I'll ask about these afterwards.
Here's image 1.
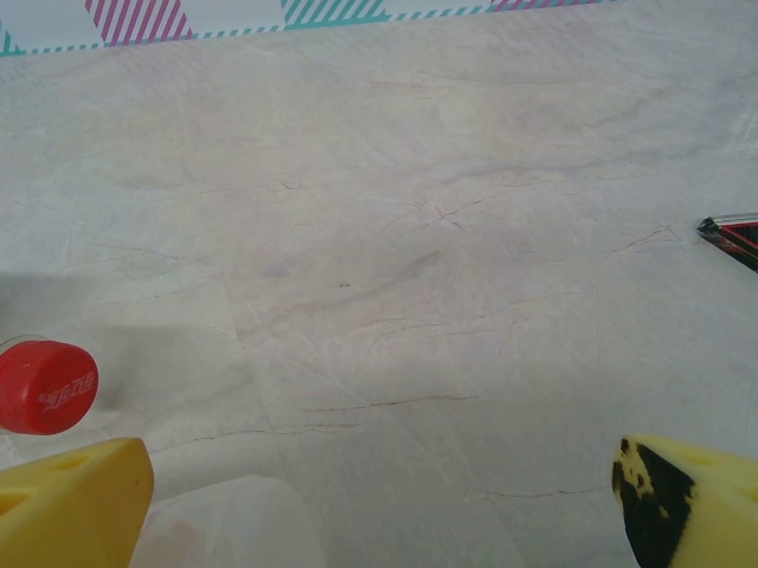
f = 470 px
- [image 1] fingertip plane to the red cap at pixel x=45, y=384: 0.048 meters
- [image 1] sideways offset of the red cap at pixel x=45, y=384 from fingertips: left by 0.105 meters
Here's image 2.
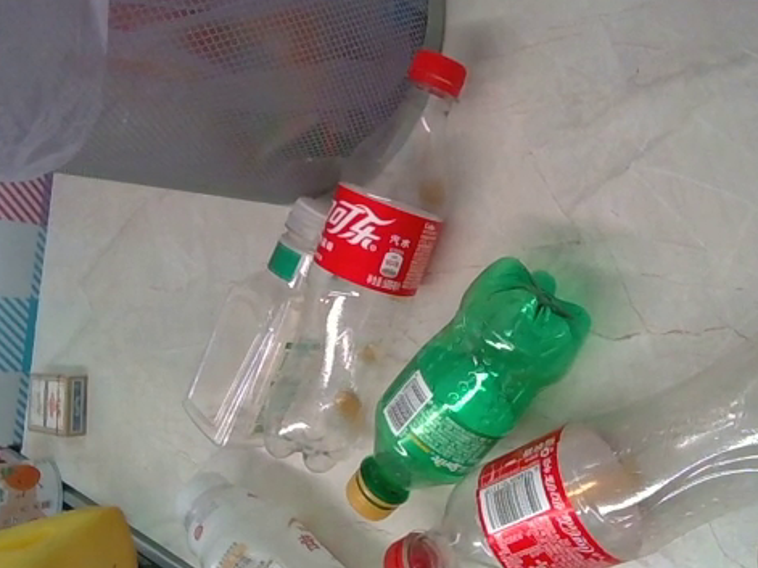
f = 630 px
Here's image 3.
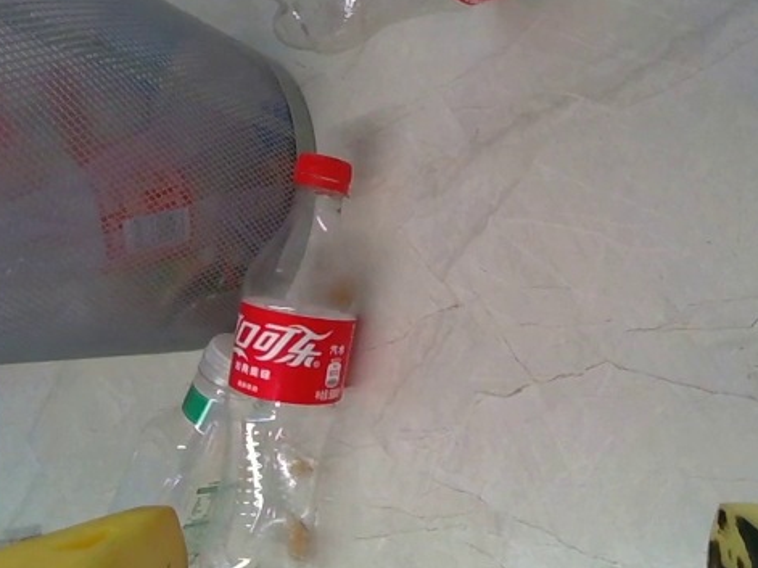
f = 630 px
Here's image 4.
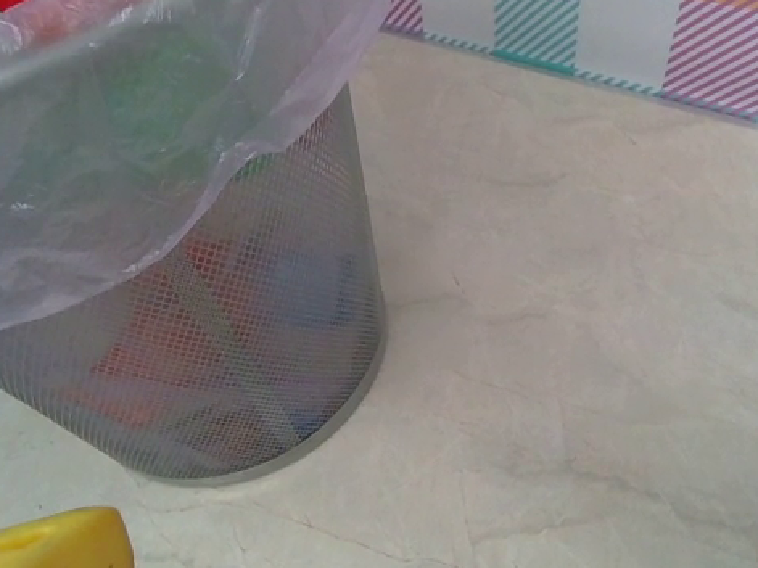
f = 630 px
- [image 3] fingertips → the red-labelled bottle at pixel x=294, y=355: 0.235 meters
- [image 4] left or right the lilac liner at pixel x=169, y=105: left
